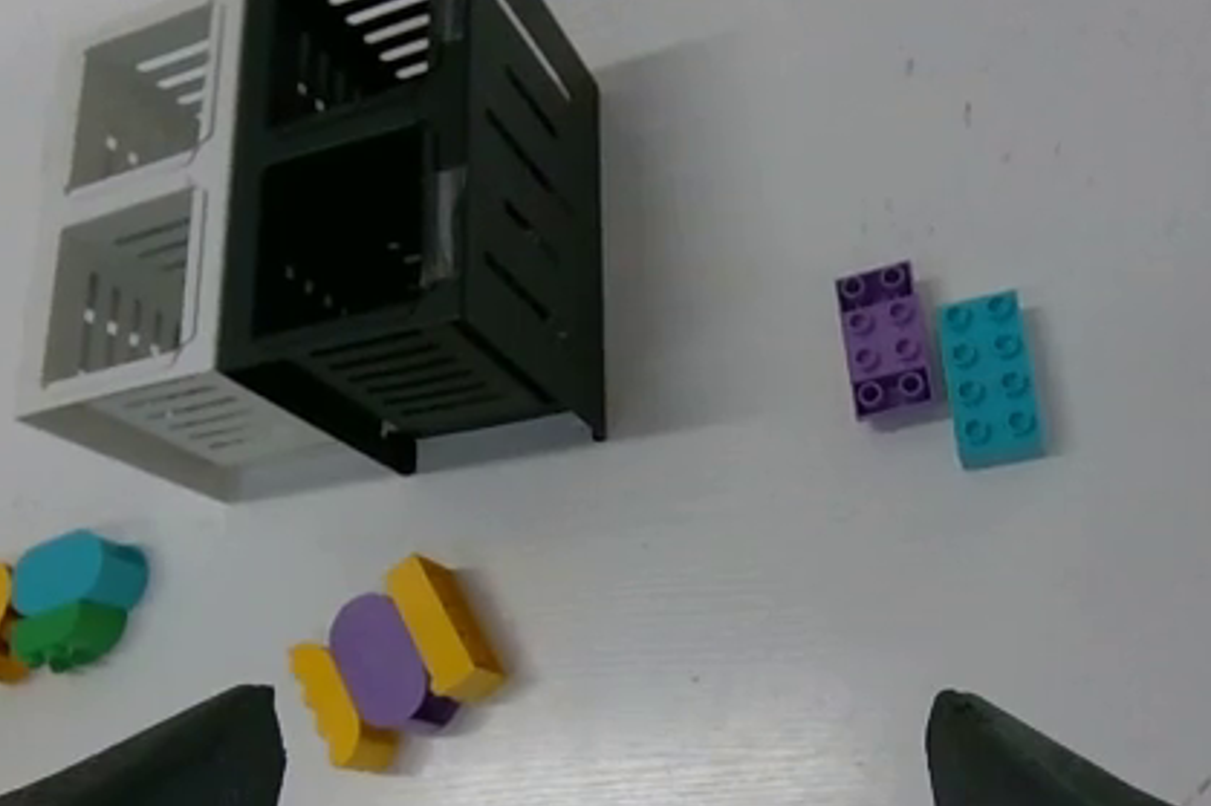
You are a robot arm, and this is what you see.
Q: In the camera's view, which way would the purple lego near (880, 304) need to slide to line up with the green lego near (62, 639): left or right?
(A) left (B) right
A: (A) left
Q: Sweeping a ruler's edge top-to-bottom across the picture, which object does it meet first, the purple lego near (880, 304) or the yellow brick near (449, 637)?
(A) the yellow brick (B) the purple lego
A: (B) the purple lego
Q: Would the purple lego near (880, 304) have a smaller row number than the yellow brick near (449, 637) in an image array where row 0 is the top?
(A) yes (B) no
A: (A) yes
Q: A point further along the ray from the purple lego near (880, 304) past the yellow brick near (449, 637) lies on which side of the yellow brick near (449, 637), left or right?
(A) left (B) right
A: (A) left
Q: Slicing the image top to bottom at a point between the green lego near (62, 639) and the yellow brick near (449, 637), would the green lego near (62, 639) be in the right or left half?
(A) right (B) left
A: (B) left
